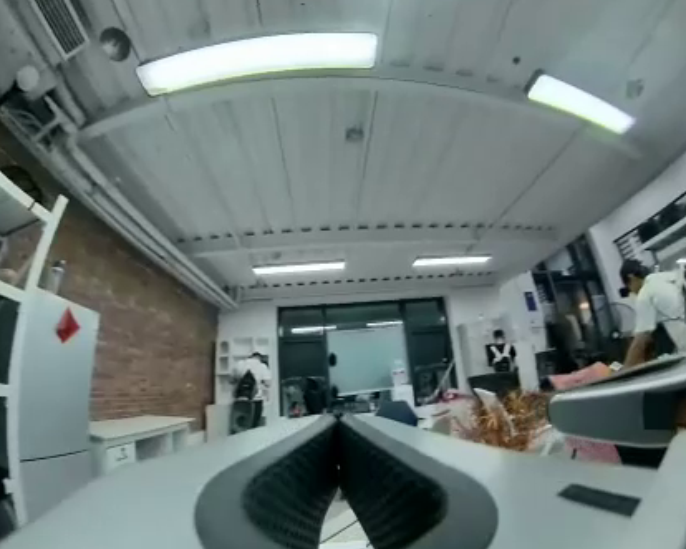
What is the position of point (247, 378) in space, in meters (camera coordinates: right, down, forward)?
(-1.328, 1.451, 3.157)

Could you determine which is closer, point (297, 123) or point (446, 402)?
point (297, 123)

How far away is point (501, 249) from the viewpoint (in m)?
3.86

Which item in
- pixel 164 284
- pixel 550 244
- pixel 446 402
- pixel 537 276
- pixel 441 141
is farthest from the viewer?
pixel 537 276

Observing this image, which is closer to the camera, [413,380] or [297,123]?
[297,123]

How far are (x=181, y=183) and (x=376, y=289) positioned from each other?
12.483 ft

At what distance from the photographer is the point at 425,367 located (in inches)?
182.57

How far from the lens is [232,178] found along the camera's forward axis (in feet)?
7.12

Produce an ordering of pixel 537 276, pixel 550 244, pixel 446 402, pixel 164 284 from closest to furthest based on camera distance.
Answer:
pixel 164 284
pixel 550 244
pixel 446 402
pixel 537 276

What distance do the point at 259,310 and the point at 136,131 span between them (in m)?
3.63

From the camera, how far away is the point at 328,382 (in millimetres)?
4436

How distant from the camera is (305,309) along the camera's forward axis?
494.2 cm

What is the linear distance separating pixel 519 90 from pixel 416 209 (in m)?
1.67

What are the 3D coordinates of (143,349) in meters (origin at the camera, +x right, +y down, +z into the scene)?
(-2.230, 0.805, 2.246)

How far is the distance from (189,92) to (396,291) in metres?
4.48

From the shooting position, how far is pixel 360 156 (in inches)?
84.39

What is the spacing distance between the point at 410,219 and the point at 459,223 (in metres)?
0.75

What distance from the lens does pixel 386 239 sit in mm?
3156

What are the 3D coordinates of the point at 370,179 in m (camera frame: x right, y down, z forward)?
(0.274, -0.946, 2.425)

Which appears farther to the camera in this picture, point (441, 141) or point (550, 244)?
point (550, 244)

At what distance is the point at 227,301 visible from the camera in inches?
158.34

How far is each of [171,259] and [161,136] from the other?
4.846ft

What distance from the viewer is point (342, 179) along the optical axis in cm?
238.6
